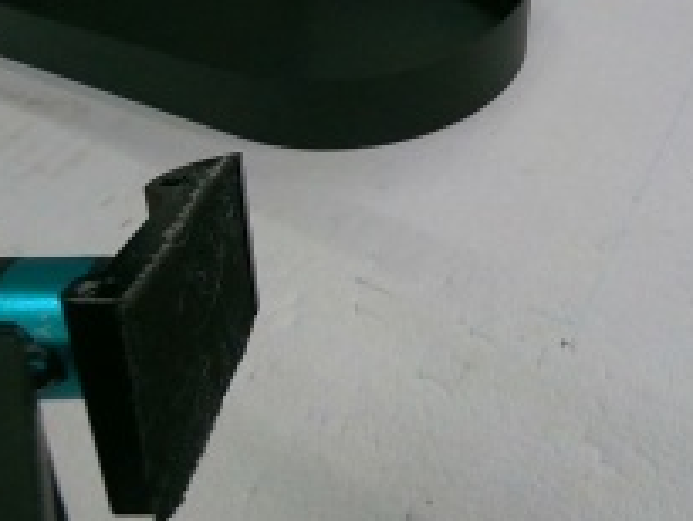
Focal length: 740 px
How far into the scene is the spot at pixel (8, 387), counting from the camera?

It's roughly 7.1 cm from the lens.

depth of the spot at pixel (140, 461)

About 8.1 cm from the camera.

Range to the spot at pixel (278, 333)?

I'd estimate 21.2 cm.

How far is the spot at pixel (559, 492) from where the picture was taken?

16.9 cm from the camera.

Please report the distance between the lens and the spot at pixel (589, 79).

28.2 cm or so.

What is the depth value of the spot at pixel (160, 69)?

Looks like 27.6 cm.

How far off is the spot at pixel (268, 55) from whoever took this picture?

Roughly 31.7 cm from the viewpoint.

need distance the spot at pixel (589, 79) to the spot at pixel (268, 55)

Best guess: 13.5 cm.

